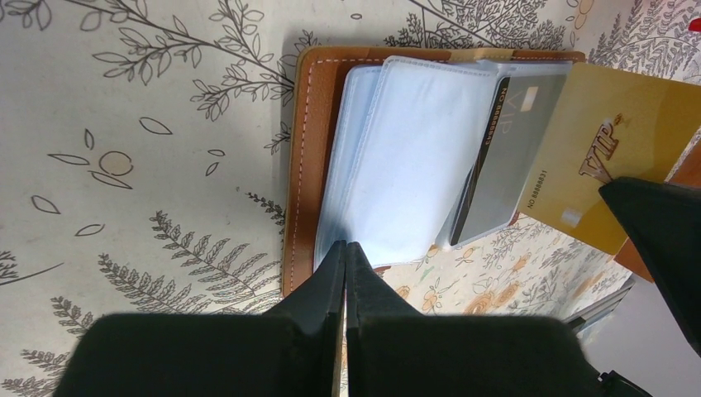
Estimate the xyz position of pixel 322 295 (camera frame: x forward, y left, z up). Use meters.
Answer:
(0.087, 0.007, -0.023)

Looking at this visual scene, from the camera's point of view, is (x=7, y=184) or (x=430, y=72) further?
(x=430, y=72)

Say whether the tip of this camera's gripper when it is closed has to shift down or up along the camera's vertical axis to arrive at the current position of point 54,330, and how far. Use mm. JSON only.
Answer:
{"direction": "down", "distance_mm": 20}

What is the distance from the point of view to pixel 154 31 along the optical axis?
83 millimetres

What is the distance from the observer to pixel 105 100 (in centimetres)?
8.4

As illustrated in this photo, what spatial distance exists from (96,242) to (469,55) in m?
0.142

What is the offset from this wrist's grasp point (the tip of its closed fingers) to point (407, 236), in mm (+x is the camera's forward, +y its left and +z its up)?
(11, -27, 3)

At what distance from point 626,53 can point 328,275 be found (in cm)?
22.7

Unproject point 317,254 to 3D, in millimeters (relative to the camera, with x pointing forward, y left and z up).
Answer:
(144, 14, -21)

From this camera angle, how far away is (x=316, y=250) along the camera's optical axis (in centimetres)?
14.3

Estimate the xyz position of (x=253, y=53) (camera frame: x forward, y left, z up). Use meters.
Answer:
(0.097, 0.027, 0.041)

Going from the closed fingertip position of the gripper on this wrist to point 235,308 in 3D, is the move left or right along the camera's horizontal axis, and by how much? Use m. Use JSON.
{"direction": "left", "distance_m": 0.045}

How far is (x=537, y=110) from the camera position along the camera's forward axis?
0.547 feet

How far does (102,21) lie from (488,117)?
5.08 inches

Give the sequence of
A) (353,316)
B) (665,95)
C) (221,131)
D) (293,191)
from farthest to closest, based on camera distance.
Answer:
(665,95) → (293,191) → (221,131) → (353,316)

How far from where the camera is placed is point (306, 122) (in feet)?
0.365

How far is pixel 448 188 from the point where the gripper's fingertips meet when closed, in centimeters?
5.0

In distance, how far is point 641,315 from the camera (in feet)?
2.181

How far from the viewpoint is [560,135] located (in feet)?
0.587

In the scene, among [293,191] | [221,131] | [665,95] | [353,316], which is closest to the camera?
[353,316]

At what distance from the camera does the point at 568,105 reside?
0.563 feet

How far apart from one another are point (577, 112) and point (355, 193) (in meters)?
0.121

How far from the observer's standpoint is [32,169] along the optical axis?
84mm

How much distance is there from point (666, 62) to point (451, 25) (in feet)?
0.715

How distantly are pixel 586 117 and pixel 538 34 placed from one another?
46mm

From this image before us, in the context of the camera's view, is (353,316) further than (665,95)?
No
